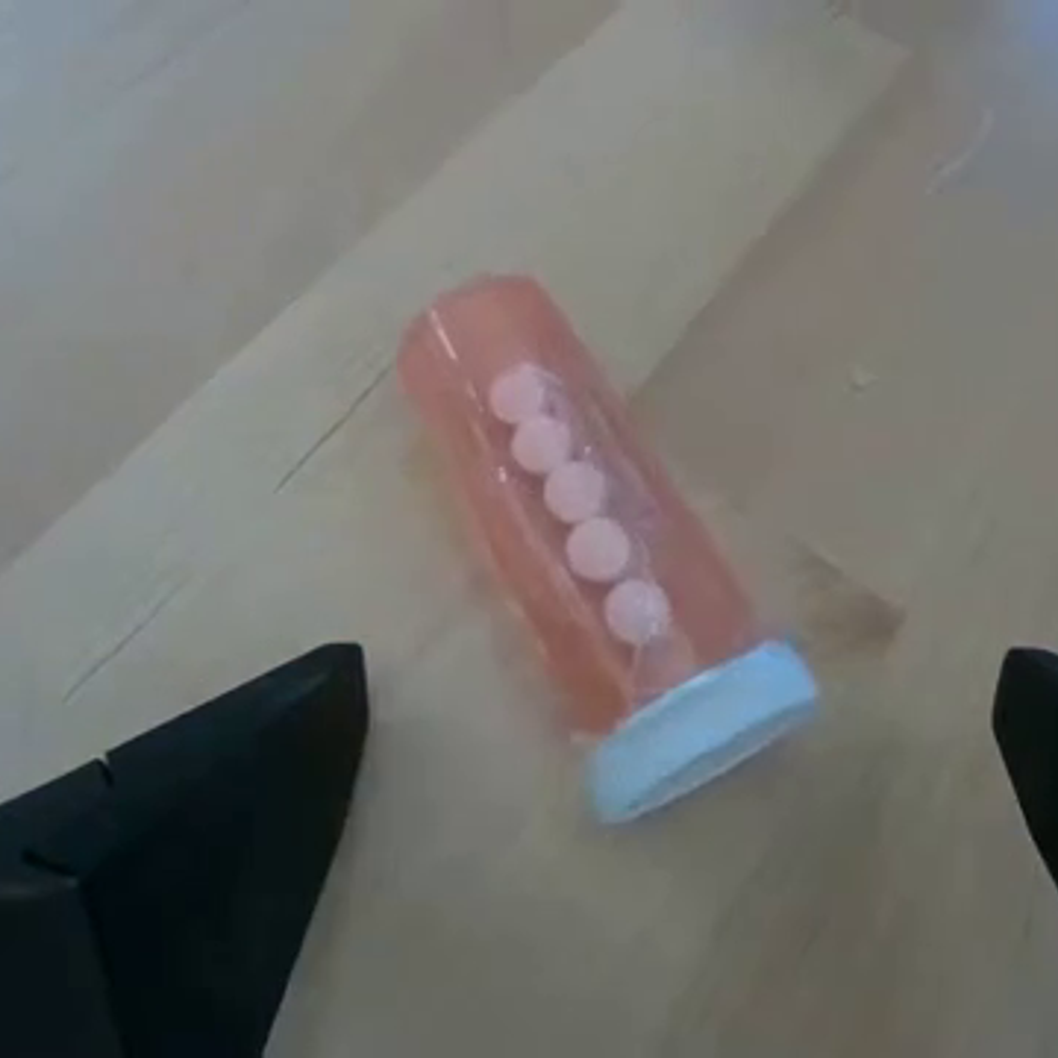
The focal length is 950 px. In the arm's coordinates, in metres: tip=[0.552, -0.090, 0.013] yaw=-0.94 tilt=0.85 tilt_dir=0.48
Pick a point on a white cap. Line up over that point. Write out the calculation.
White cap: at (695, 733)
Going straight down, the gripper lands at: (680, 704)
Offset right in the picture ≈ 0.000 m
Offset up in the picture ≈ -0.005 m
Picture right, in the arm's axes = (cos(yaw), sin(yaw)) = (cos(-0.94), sin(-0.94)) = (0.590, -0.808)
Picture up, in the arm's axes = (-sin(yaw), cos(yaw)) = (0.808, 0.590)
Move = offset right × picture right + offset up × picture up = 0.000 × (0.590, -0.808) + (-0.005) × (0.808, 0.590) = (-0.004, -0.003) m
Target = tip + move = (0.552, -0.090) + (-0.004, -0.003) = (0.548, -0.093) m
Length of the move = √((-0.004)² + (-0.003)²) = 0.005 m
Lined up to begin with (within 0.02 m)? 0.005 < 0.02, so yes
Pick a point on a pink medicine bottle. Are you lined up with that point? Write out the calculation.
Pink medicine bottle: at (586, 574)
Going straight down, the gripper lands at: (680, 704)
Offset right in the picture ≈ -0.010 m
Offset up in the picture ≈ 0.016 m
Picture right, in the arm's axes = (cos(yaw), sin(yaw)) = (cos(-0.94), sin(-0.94)) = (0.590, -0.808)
Picture up, in the arm's axes = (-sin(yaw), cos(yaw)) = (0.808, 0.590)
Move = offset right × picture right + offset up × picture up = -0.010 × (0.590, -0.808) + 0.016 × (0.808, 0.590) = (0.007, 0.018) m
Target = tip + move = (0.552, -0.090) + (0.007, 0.018) = (0.559, -0.072) m
Length of the move = √(0.007² + 0.018²) = 0.019 m
Lined up (within 0.02 m)? 0.019 < 0.02, so yes
